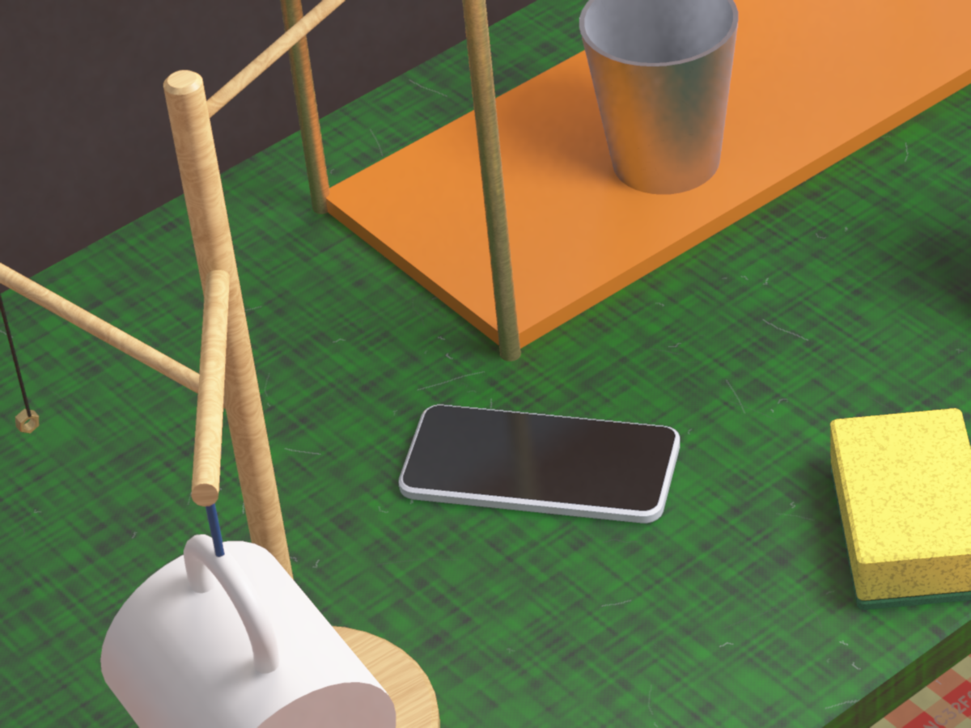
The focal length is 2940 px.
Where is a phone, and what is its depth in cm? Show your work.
Pixel: (540, 463)
Edges: (409, 450), (671, 476)
Span in the image = √((671 - 409)² + (476 - 450)²) = 263 px
Real span ≈ 14.2 cm
Distance from the camera = focal length · real span / span in the image = 2940 · 14.2 / 263 = 158.7 cm
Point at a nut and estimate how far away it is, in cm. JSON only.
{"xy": [30, 425], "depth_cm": 136.6}
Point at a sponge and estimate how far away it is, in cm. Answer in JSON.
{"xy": [905, 506], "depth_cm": 146.5}
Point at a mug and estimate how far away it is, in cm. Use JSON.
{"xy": [235, 649], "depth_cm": 112.0}
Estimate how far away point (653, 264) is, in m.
1.67
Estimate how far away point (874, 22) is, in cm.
181.4
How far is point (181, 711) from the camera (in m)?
1.12
